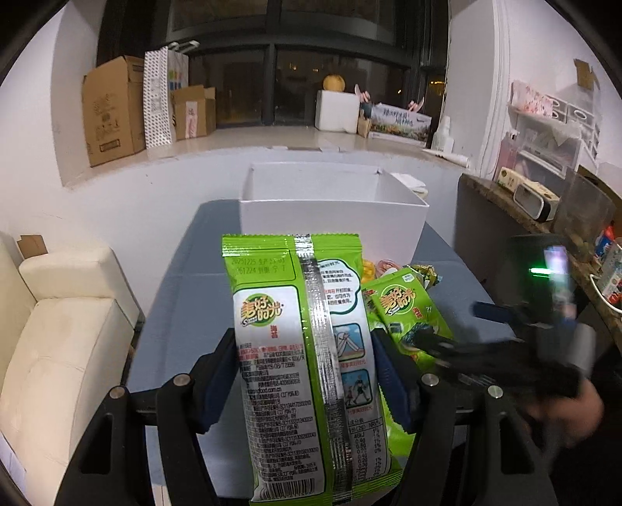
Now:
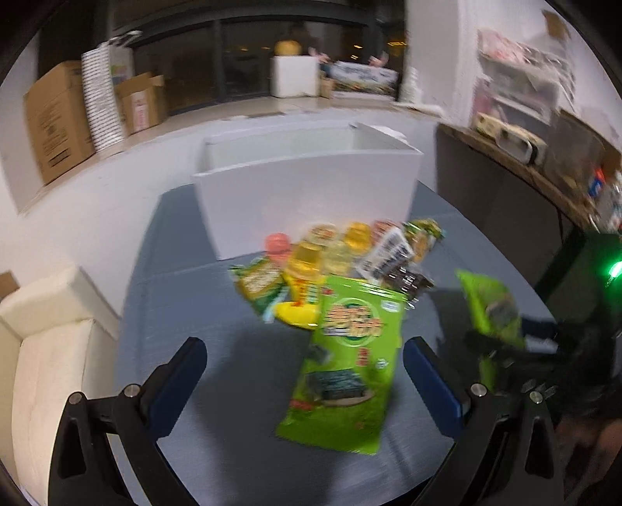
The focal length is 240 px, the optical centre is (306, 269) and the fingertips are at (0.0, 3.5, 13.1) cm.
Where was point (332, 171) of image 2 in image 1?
[349, 216]
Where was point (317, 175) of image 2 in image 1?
[336, 218]
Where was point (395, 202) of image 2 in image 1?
[401, 248]
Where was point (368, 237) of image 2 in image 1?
[372, 274]
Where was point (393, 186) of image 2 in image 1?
[400, 234]
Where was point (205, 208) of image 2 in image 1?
[242, 228]
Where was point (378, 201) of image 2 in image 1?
[388, 245]
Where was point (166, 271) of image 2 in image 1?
[198, 272]
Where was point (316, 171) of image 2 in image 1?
[335, 214]
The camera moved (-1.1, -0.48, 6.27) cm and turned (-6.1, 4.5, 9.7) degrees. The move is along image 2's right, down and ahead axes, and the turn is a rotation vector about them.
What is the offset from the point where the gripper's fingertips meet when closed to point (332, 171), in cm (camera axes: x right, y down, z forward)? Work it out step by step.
Match in image 1: (349, 216)
Lens distortion: small
Corrected for the turn = (349, 216) rotated by (6.1, -4.5, -9.7) degrees = (319, 184)
Shift in x = 319 − 332 = -13 px
Pixels from centre = 319 − 306 = 13 px
Depth = (focal length × move right − pixels from centre × move ahead) / shift = (240 × (-1.1) − 13 × 6.27) / (-13) = (-264 − 81.51) / (-13) = -345.51 / (-13) = 26.6 cm
Right of the camera ≈ 3.1 cm
Down from the camera ≈ -11.5 cm
Offset = (right, down, depth) − fingertips = (3.1, -11.5, 26.6) − (0.0, 3.5, 13.1) = (3.1, -15.0, 13.5) cm
Would the fingertips close on that exact spot? no
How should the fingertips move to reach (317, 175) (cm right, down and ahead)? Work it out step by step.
Match in image 1: (336, 218)
Lens distortion: too large to triangulate
Depth ≈ 25.9 cm
Right of the camera ≈ 1.3 cm
Down from the camera ≈ -10.7 cm
Offset = (right, down, depth) − fingertips = (1.3, -10.7, 25.9) − (0.0, 3.5, 13.1) = (1.3, -14.2, 12.8) cm
Would the fingertips close on that exact spot? no
